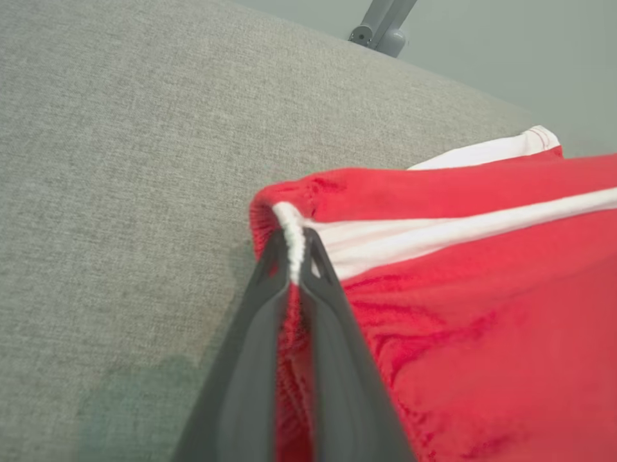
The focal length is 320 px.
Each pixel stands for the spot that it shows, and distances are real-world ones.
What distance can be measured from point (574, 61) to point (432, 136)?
543 mm

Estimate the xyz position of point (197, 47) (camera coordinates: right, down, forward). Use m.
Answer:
(-0.064, -0.107, 0.174)

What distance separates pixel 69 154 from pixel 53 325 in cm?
7.0

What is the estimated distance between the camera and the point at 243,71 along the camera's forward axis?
178 mm

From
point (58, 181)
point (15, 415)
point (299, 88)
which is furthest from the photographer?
point (299, 88)

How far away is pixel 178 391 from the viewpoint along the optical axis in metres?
0.11

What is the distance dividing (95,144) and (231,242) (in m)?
0.07

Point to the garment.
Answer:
(516,308)

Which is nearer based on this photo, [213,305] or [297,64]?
[213,305]

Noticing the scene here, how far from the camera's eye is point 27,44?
0.14 meters

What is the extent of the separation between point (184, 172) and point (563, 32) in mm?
669

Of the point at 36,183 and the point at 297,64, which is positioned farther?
the point at 297,64

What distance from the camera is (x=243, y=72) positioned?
0.580ft

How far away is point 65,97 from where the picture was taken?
0.436ft

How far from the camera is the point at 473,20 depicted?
496mm

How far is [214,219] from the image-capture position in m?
0.14

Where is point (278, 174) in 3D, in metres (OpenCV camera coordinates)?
(-0.014, -0.028, 0.156)

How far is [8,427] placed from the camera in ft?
0.28
